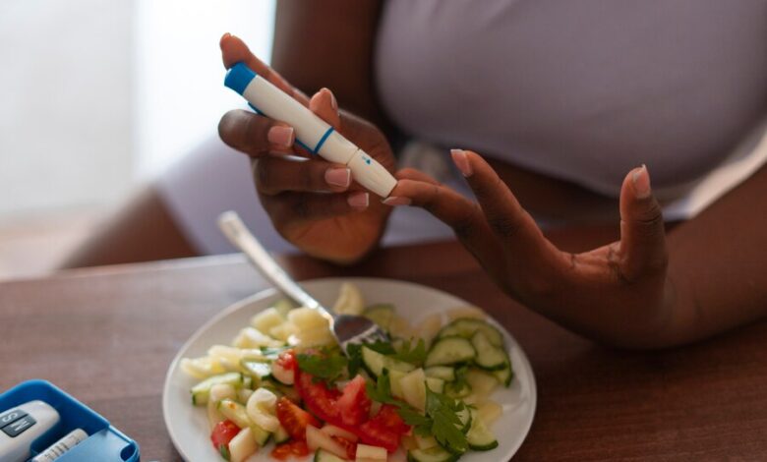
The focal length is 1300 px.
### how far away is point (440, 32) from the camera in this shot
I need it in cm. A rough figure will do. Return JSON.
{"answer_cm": 79}

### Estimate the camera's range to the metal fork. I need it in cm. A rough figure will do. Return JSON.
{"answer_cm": 75}

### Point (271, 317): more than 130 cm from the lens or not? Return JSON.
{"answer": false}

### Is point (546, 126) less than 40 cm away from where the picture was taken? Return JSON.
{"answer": false}

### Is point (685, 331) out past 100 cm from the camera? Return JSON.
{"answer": false}

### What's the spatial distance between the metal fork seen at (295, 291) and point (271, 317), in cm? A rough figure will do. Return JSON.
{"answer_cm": 3}

